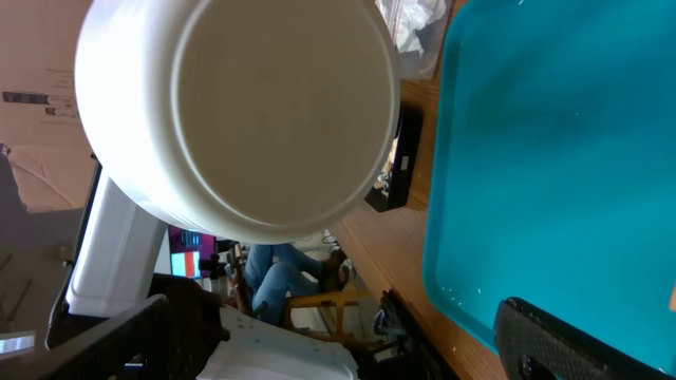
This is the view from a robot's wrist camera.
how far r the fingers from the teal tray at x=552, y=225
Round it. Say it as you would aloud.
Thirty-three centimetres.
